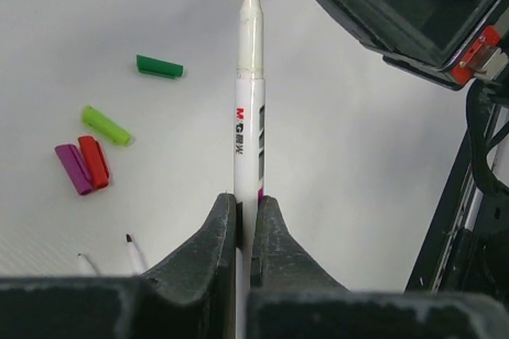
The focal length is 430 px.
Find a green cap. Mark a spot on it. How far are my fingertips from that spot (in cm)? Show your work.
Where the fingertips would meet: pixel (273, 211), depth ~ 14.9 cm
Green cap: pixel (93, 118), depth ~ 33.8 cm
Ahead = object depth - fingertip depth = 33.8 - 14.9 = 18.9 cm
Right of the fingertips ~ -14.0 cm
Down from the fingertips ~ -4.9 cm
Distance = sqrt(ahead**2 + right**2 + down**2) = sqrt(18.9**2 + (-14.0)**2 + (-4.9)**2) = 24.0 cm
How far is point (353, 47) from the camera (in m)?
0.506
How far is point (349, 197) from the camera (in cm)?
40.4
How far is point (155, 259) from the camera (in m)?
0.313
